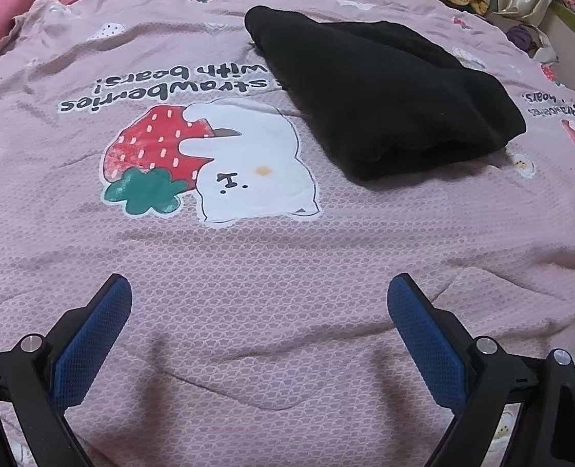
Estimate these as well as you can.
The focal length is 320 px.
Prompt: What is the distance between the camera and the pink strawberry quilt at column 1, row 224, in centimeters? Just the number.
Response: 15.5

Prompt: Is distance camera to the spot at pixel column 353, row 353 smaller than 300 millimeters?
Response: Yes

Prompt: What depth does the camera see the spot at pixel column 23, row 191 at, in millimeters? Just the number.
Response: 177

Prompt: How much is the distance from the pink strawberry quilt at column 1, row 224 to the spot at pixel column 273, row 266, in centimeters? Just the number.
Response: 19.4

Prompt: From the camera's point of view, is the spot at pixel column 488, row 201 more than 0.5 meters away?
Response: No

